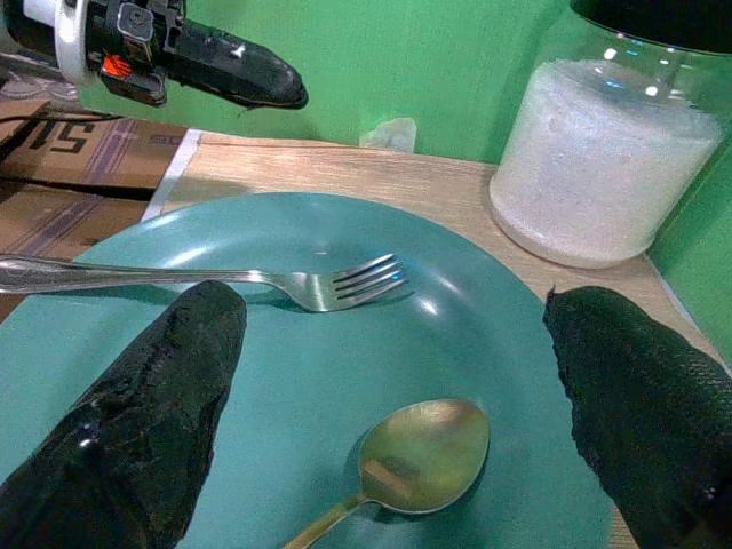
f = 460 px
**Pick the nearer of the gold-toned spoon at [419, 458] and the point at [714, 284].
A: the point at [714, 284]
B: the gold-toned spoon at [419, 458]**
B

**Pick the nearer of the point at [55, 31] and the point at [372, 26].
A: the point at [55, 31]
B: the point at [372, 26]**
A

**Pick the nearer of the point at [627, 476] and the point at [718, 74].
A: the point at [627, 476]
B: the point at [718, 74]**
A

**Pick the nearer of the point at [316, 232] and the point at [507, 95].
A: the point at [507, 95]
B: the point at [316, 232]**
B

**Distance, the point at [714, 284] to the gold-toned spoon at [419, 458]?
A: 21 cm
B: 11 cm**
A

